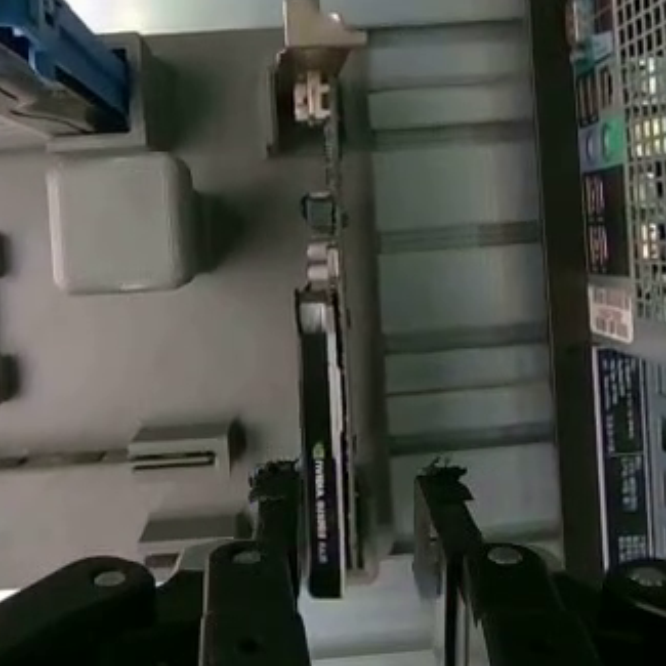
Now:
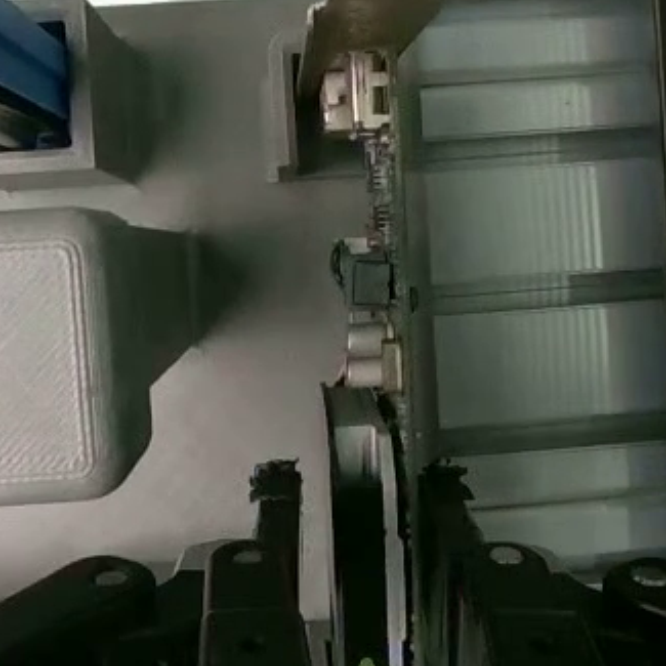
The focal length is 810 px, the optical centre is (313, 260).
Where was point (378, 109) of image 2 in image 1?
[323, 107]
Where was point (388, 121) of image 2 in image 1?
[329, 114]
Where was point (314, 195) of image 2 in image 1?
[291, 166]
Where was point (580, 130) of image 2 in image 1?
[482, 121]
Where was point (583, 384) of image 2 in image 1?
[483, 302]
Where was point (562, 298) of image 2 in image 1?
[468, 241]
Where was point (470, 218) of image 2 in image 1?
[403, 184]
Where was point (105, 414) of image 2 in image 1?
[178, 245]
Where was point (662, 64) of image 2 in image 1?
[534, 75]
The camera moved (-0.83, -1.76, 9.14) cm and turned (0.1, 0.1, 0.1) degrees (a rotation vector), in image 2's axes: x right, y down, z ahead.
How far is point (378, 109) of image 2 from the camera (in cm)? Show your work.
Match in image 1: (323, 107)
Lens distortion: small
With the camera's turn undone = (323, 107) rotated by (-0.1, -0.1, -0.1) degrees = (321, 108)
Disparity in x = 321 - 378 = -57 px
Pixels from centre = 321 - 313 = 8 px
Depth = (focal length · move right - pixels from centre · move ahead) / disparity = (810 · (-0.83) - 8 · 9.14) / (-57) = (-672.3 - 73.12) / (-57) = -745.42 / (-57) = 13.1 cm
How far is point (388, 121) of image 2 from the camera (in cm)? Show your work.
Match in image 1: (329, 114)
Lens distortion: small
With the camera's turn undone = (329, 114) rotated by (-0.1, -0.1, -0.1) degrees = (327, 115)
Disparity in x = 327 - 388 = -61 px
Pixels from centre = 327 - 313 = 14 px
Depth = (focal length · move right - pixels from centre · move ahead) / disparity = (810 · (-0.83) - 14 · 9.14) / (-61) = (-672.3 - 127.96) / (-61) = -800.26 / (-61) = 13.1 cm
